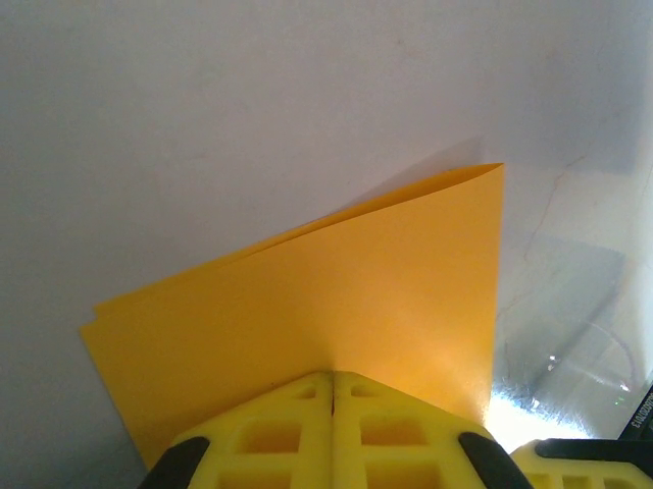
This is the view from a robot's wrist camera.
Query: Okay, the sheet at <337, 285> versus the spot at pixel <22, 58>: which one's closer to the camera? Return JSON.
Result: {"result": "spot at pixel <22, 58>"}
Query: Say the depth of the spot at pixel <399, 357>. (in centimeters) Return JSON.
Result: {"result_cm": 10.9}
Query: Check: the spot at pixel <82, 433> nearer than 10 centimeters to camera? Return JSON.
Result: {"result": true}
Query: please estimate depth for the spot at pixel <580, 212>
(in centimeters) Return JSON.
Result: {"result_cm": 16.1}
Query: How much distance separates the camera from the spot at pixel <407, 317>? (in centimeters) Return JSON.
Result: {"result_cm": 10.6}
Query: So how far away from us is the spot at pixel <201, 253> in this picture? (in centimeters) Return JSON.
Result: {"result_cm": 6.7}
